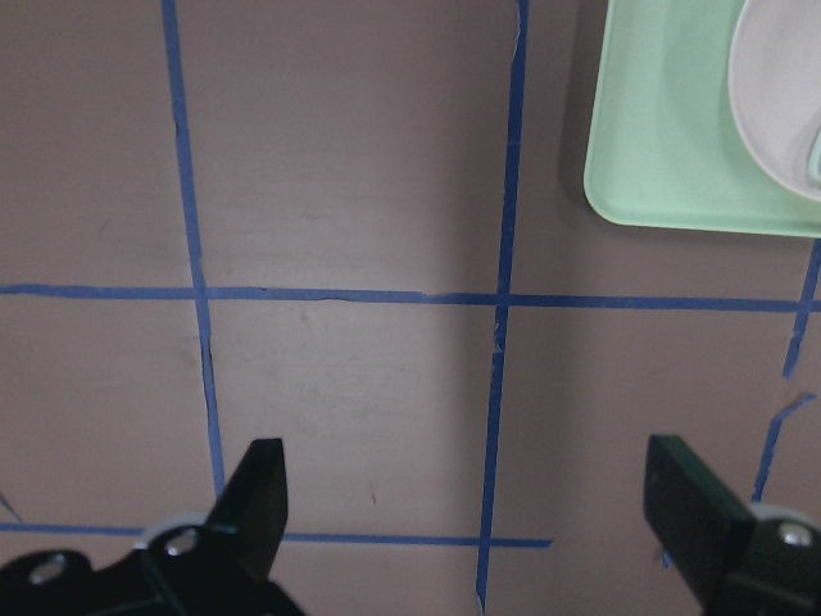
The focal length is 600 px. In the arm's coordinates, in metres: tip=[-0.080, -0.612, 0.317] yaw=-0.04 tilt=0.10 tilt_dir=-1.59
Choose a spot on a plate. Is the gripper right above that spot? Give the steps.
Plate: pixel (774, 71)
Where the gripper would land: (443, 234)
Offset right in the image ≈ 0.233 m
Offset up in the image ≈ 0.112 m
Image right, in the arm's axes = (cos(yaw), sin(yaw)) = (cos(-0.04), sin(-0.04)) = (0.999, -0.040)
Image up, in the arm's axes = (-sin(yaw), cos(yaw)) = (0.040, 0.999)
Move = offset right × image right + offset up × image up = 0.233 × (0.999, -0.040) + 0.112 × (0.040, 0.999) = (0.237, 0.103) m
Target = tip + move = (-0.080, -0.612) + (0.237, 0.103) = (0.157, -0.509) m
Distance to move = √(0.237² + 0.103²) = 0.258 m
Lined up (within 0.02 m)? 0.258 ≥ 0.02, so no
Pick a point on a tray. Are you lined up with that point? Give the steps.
Tray: pixel (671, 163)
Where the gripper would land: (443, 234)
Offset right in the image ≈ 0.168 m
Offset up in the image ≈ 0.050 m
Image right, in the arm's axes = (cos(yaw), sin(yaw)) = (cos(-0.04), sin(-0.04)) = (0.999, -0.040)
Image up, in the arm's axes = (-sin(yaw), cos(yaw)) = (0.040, 0.999)
Move = offset right × image right + offset up × image up = 0.168 × (0.999, -0.040) + 0.050 × (0.040, 0.999) = (0.170, 0.043) m
Target = tip + move = (-0.080, -0.612) + (0.170, 0.043) = (0.090, -0.569) m
Distance to move = √(0.170² + 0.043²) = 0.175 m
Lined up (within 0.02 m)? 0.175 ≥ 0.02, so no
